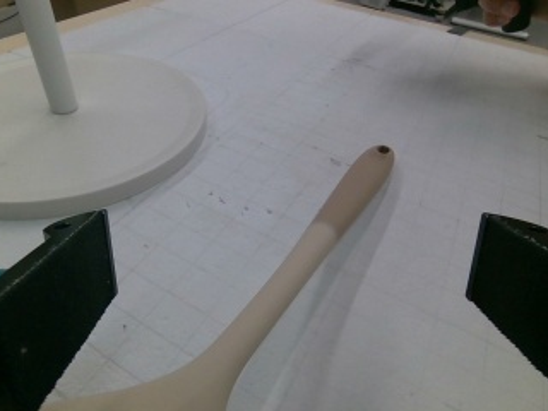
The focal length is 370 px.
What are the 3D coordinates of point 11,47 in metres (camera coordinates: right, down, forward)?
(-0.275, -0.166, 0.372)

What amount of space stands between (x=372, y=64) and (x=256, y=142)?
21.5 centimetres

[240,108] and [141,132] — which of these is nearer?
[141,132]

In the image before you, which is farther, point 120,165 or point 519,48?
point 519,48

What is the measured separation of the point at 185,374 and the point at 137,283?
0.176ft

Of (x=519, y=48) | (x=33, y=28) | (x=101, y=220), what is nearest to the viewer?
(x=101, y=220)

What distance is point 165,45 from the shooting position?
1.315 feet

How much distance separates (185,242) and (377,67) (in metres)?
0.315

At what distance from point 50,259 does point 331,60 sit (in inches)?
15.75

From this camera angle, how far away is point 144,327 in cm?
16.6

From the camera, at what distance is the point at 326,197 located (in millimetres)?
246

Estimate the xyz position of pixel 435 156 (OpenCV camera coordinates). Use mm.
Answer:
(125, -38, 295)

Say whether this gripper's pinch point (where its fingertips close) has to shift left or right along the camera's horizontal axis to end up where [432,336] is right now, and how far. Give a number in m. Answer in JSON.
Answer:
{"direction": "right", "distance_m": 0.072}

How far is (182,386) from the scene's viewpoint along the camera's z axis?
148mm

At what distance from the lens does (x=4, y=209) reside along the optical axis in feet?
0.651

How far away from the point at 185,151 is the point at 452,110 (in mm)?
256

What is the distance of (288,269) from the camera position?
195mm

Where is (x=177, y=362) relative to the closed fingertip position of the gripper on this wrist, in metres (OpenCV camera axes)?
(-0.045, 0.060, 0.043)

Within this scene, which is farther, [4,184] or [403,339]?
[4,184]

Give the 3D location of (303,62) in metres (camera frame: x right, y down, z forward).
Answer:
(0.032, -0.155, 0.404)

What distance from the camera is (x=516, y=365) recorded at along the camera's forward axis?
0.576 feet

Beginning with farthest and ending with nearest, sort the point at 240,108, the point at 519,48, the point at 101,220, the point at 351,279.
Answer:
the point at 519,48, the point at 240,108, the point at 351,279, the point at 101,220

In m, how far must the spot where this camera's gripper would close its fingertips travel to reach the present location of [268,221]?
0.110

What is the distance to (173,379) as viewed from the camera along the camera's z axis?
15.0cm

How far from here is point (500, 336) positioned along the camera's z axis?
0.608 feet

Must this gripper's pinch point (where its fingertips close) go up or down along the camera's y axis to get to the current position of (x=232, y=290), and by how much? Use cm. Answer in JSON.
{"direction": "down", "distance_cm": 3.5}

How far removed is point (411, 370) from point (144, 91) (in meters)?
0.271
